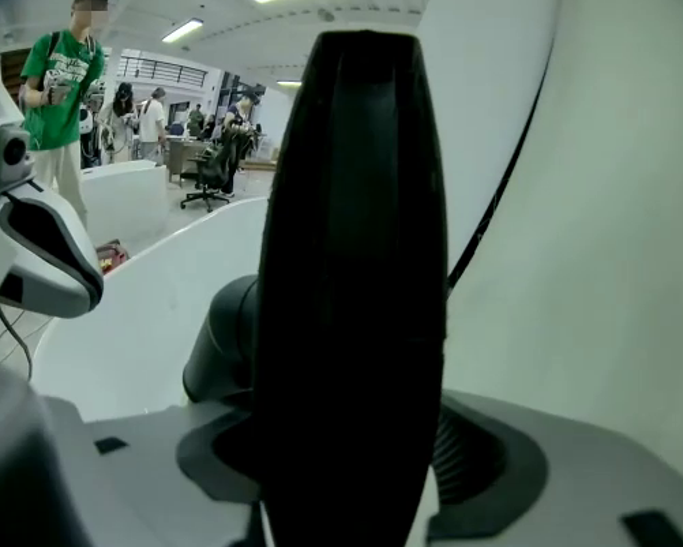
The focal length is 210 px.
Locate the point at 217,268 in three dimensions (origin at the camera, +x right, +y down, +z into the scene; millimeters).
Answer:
(-571, -29, 877)

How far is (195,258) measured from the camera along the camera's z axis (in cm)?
77.1

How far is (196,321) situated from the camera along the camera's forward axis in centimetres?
77.8

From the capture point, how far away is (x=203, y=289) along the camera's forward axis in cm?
81.6

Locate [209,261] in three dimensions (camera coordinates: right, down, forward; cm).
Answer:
(-58.8, -5.8, 83.6)

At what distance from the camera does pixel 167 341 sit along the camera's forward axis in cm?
64.3

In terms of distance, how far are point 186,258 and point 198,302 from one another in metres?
0.194

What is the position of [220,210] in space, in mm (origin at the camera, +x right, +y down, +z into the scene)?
(-572, -298, 885)

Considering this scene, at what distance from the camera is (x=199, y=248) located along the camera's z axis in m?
0.786

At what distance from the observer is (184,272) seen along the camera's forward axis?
0.725 metres

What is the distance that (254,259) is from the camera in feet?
3.305

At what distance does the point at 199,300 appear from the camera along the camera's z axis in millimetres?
800

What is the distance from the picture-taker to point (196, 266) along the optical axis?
2.559 ft
